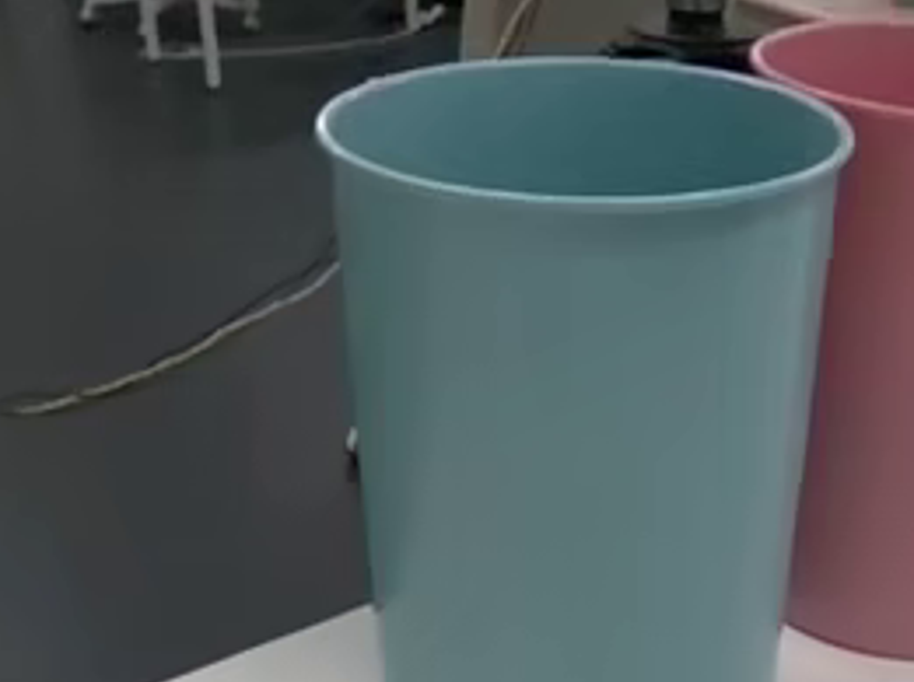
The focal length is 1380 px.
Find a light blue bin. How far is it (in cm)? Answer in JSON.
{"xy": [576, 414], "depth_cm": 38.8}
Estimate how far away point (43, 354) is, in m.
2.831
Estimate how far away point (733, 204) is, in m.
0.367
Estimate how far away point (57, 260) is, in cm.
331.4
